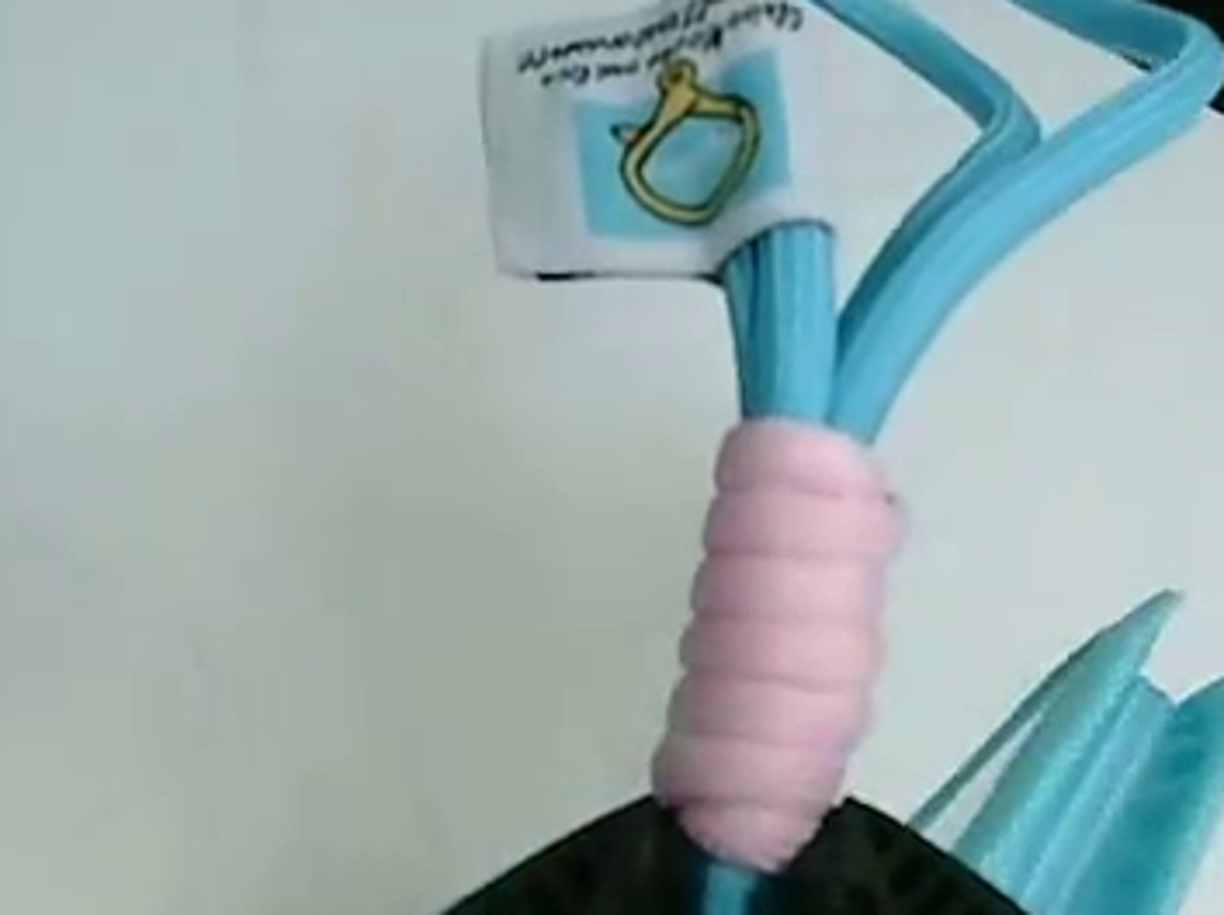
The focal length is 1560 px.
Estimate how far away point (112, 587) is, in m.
0.382
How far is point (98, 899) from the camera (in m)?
0.351
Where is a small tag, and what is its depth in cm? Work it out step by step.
Position in the image: (646, 140)
Edges: (643, 12), (660, 275)
Size in pixels = √((660 − 643)² + (275 − 12)²) = 264 px
Physical size ≈ 2.4 cm
Depth = focal length × physical size / size in pixels = 1560 × 2.4 / 264 = 14.2 cm
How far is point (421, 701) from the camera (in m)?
0.370
